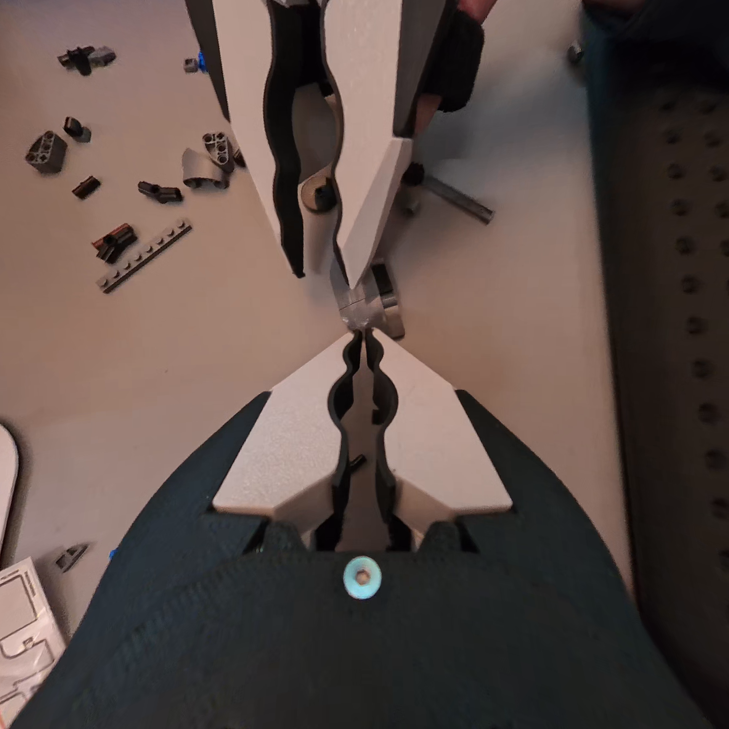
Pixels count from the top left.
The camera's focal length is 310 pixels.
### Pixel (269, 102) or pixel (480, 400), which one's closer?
pixel (269, 102)

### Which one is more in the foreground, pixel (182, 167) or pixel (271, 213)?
pixel (271, 213)

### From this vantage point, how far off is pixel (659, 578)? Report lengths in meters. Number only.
0.145

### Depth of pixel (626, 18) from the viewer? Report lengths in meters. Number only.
0.161

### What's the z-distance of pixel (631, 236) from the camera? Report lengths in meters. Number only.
0.169

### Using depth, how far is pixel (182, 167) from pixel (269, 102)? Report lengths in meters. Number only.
0.109

